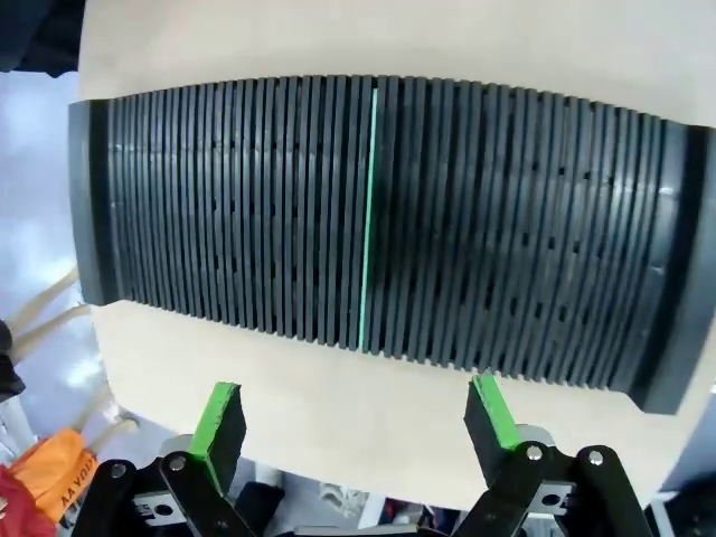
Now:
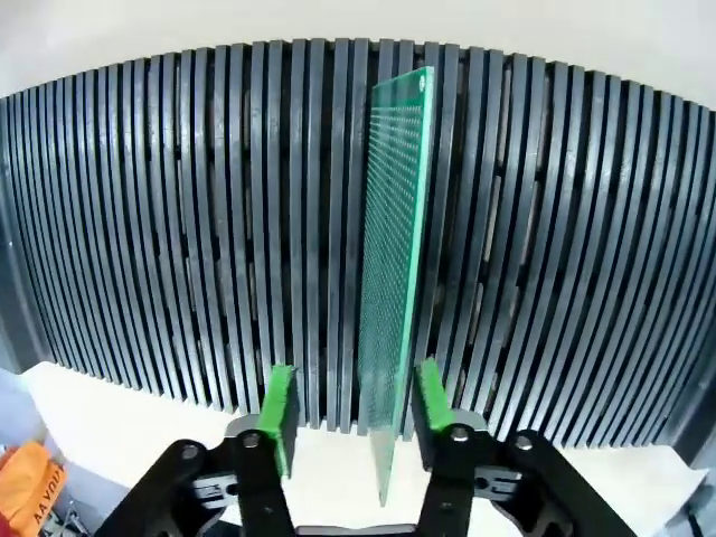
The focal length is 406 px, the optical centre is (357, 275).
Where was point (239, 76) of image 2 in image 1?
[296, 95]
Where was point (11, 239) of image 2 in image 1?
[114, 201]
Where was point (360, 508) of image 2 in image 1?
[364, 440]
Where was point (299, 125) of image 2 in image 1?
[331, 127]
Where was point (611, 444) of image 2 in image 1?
[567, 383]
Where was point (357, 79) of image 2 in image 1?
[366, 99]
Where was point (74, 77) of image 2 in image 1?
[181, 87]
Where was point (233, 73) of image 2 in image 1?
[292, 93]
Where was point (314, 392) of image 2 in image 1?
[332, 314]
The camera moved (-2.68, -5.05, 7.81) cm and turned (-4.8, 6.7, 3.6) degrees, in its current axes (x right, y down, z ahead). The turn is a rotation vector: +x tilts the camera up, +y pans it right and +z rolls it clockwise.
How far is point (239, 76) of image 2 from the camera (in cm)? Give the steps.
Match in image 1: (296, 95)
Lens distortion: too large to triangulate
Depth by eye ≈ 13.7 cm
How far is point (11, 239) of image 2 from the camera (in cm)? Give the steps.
Match in image 1: (114, 201)
Lens distortion: too large to triangulate
Depth by eye ≈ 18.2 cm
